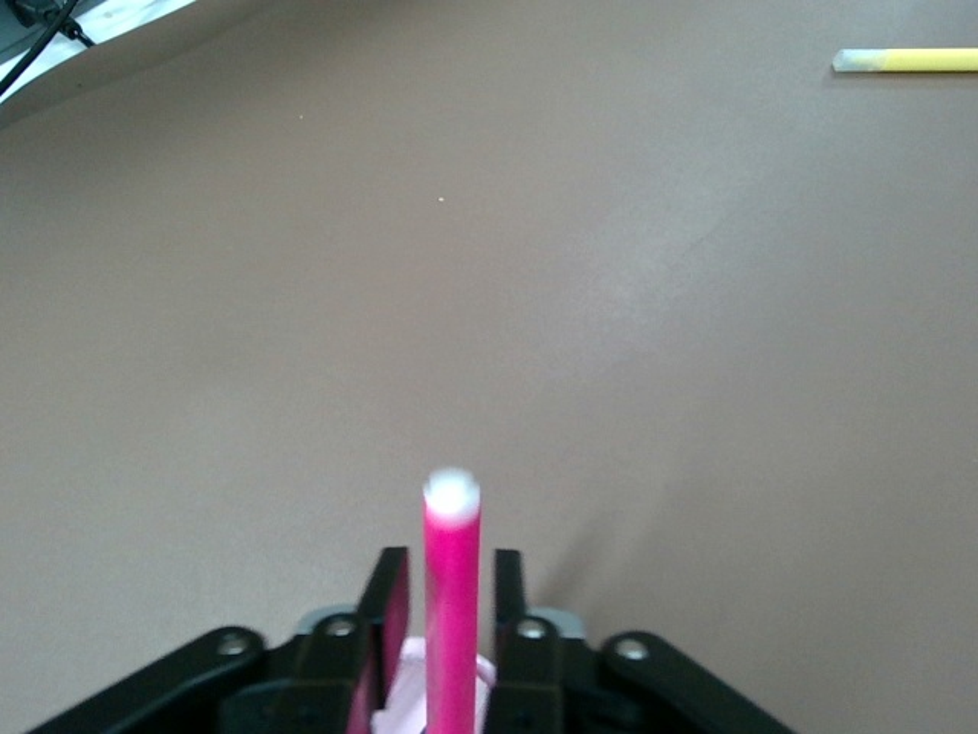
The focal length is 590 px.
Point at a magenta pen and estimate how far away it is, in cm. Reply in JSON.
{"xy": [451, 613], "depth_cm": 14.5}
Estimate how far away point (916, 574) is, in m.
0.296
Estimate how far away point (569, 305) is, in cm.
36.8
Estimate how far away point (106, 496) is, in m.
0.310
